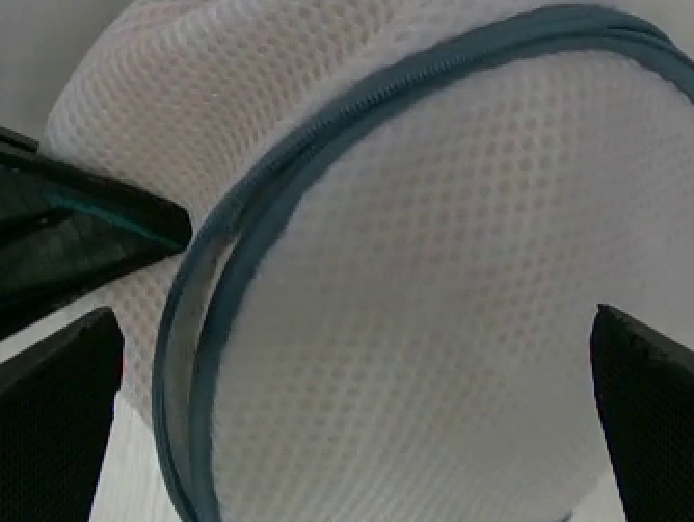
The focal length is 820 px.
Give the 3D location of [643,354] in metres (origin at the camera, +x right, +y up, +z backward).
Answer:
(0.045, -0.014, -0.124)

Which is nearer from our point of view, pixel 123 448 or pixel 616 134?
pixel 616 134

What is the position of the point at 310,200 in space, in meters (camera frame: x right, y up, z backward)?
(-0.008, 0.013, -0.173)

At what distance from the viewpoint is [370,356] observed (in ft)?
0.599

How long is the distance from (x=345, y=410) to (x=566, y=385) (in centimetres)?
5.6

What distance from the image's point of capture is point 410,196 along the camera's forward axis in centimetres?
17.6

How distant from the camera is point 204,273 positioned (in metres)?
0.182

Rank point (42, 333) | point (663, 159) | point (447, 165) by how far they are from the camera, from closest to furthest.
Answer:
point (447, 165)
point (663, 159)
point (42, 333)

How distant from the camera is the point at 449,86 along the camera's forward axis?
6.81 inches

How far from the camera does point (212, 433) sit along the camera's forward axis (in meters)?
0.185

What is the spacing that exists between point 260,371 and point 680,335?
0.167m

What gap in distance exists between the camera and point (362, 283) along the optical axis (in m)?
0.178

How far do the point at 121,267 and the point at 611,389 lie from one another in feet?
0.429

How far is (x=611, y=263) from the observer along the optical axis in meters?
0.197

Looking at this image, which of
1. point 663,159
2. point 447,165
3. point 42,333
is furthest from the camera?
point 42,333

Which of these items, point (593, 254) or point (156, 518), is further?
point (156, 518)

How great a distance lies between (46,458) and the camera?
0.116 m

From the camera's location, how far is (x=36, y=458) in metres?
0.112

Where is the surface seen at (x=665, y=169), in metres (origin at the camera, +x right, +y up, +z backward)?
(0.081, 0.023, -0.203)

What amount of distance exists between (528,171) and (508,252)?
19mm

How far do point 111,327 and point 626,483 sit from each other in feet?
0.297

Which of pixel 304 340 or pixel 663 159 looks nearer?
pixel 304 340

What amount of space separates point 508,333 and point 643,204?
0.049m
